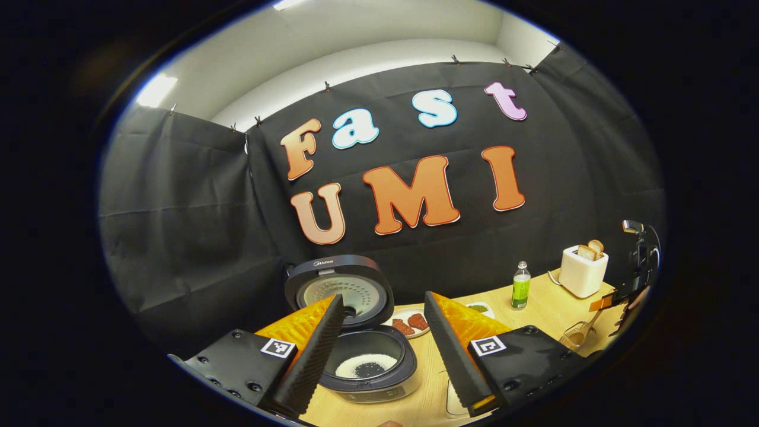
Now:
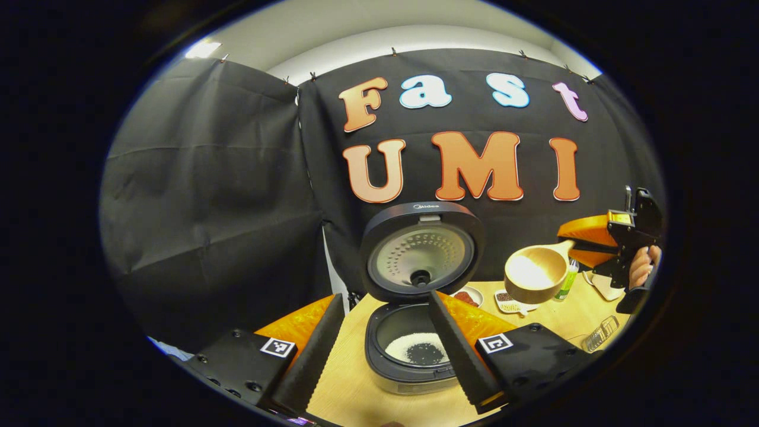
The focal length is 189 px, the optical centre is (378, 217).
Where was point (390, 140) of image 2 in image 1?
[327, 184]
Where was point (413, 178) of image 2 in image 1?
[354, 217]
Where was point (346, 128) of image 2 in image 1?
[289, 176]
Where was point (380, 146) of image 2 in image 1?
[320, 191]
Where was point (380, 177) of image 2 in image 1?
[325, 220]
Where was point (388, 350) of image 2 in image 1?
[337, 371]
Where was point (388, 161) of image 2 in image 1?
[328, 205]
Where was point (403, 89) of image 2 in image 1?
[335, 128]
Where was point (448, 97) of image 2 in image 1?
[375, 130]
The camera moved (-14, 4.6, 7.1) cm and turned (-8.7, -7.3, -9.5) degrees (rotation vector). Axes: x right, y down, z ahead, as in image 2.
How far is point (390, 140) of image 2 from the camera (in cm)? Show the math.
In image 1: (327, 184)
Lens distortion: too large to triangulate
Depth ≈ 77.2 cm
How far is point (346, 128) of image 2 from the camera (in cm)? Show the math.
In image 1: (289, 176)
Lens distortion: too large to triangulate
Depth ≈ 86.5 cm
